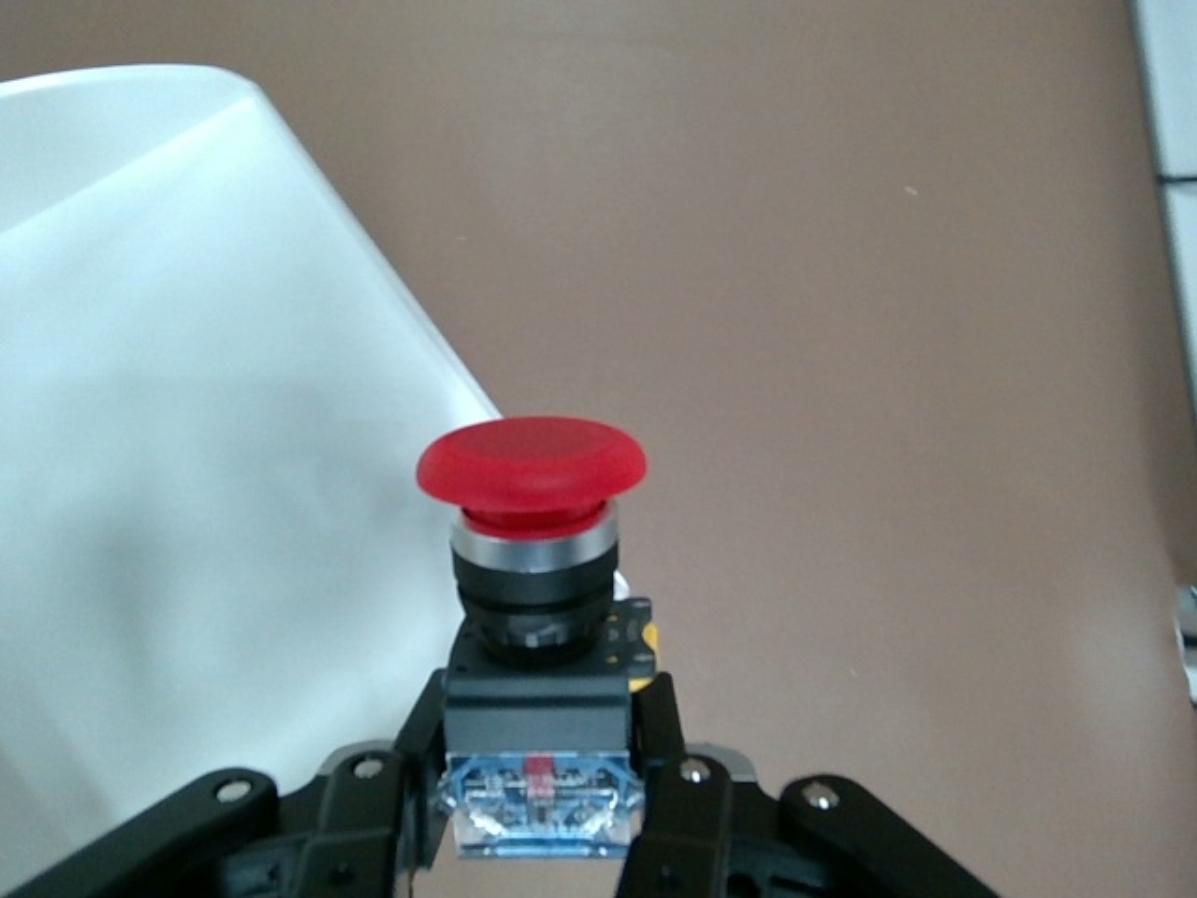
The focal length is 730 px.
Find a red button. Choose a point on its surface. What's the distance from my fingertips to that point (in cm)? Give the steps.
Where the fingertips would meet: at (555, 715), depth ≈ 16.4 cm
Red button: at (530, 477), depth ≈ 12.5 cm
Forward = object depth − fingertip depth = 12.5 − 16.4 = -3.9 cm
Right of the fingertips ≈ -0.2 cm
Down from the fingertips ≈ -5.5 cm
Total distance = √(forward² + right² + down²) = √((-3.9)² + (-0.2)² + (-5.5)²) = 6.7 cm
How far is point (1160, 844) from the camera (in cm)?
46.5
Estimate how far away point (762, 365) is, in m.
0.460
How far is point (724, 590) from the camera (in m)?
0.442
